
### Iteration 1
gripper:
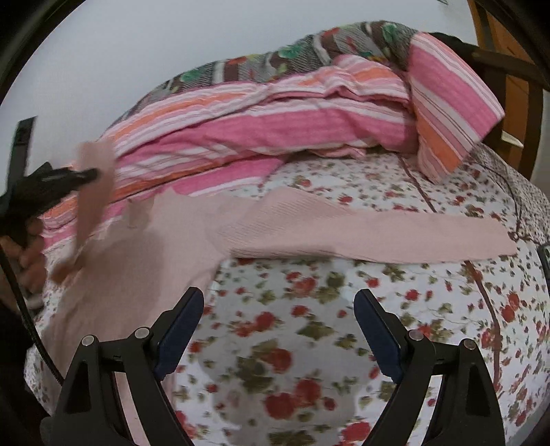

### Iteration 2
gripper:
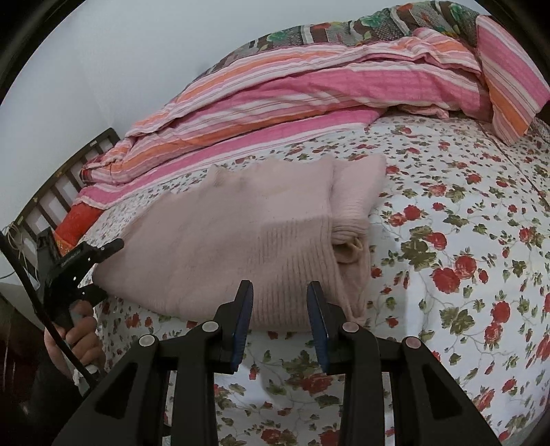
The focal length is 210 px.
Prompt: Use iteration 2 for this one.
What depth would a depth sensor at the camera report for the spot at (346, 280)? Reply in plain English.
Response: Maybe 135 millimeters.

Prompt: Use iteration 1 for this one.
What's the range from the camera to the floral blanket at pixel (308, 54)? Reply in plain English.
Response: The depth is 366 millimeters.

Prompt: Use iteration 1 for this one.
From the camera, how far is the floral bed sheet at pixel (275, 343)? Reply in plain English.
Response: It's roughly 145 millimeters from the lens.

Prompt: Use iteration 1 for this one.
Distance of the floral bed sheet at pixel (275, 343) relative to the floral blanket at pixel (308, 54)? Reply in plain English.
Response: I'd say 559 millimeters.

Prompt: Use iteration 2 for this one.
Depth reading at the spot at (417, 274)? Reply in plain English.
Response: Estimated at 125 millimeters.

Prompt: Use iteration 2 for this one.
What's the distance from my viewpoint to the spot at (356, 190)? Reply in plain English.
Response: I'd estimate 179 millimeters.

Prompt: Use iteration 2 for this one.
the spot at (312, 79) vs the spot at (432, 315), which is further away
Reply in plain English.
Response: The spot at (312, 79) is more distant.

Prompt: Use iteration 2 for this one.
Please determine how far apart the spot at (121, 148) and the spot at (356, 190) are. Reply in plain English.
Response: Approximately 940 millimeters.

